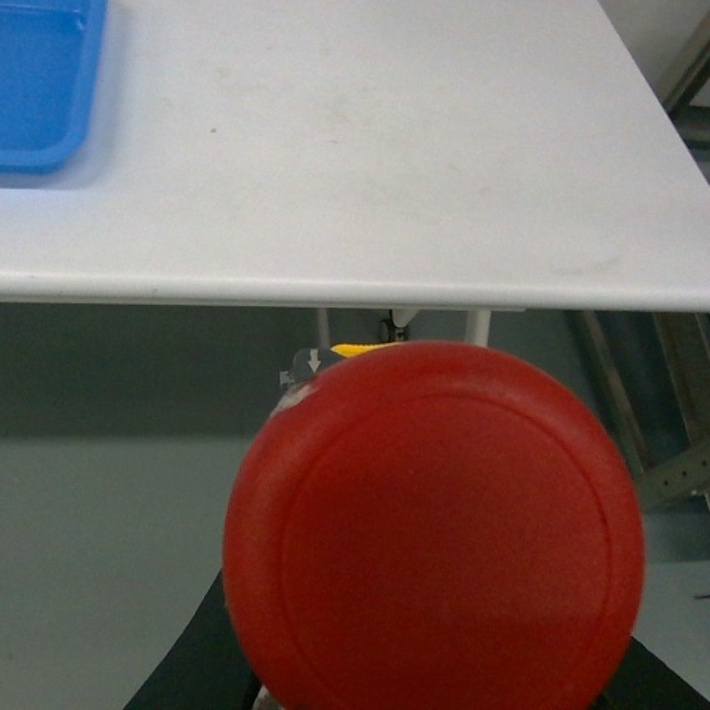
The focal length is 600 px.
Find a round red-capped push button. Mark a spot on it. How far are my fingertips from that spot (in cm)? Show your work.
Where the fingertips would meet: pixel (375, 511), depth: about 10.0 cm
Round red-capped push button: pixel (435, 531), depth: about 5.4 cm
Ahead = object depth - fingertip depth = 5.4 - 10.0 = -4.6 cm
Right of the fingertips: about 0.1 cm
Down from the fingertips: about -0.9 cm
Straight-line distance = sqrt(ahead^2 + right^2 + down^2) = sqrt((-4.6)^2 + 0.1^2 + (-0.9)^2) = 4.7 cm
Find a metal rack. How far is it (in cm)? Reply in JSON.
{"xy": [707, 429], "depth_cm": 105.1}
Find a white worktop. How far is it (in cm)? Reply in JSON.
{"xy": [339, 148], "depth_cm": 49.4}
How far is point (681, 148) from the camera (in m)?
0.574
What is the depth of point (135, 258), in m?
0.404
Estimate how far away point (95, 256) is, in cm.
39.9
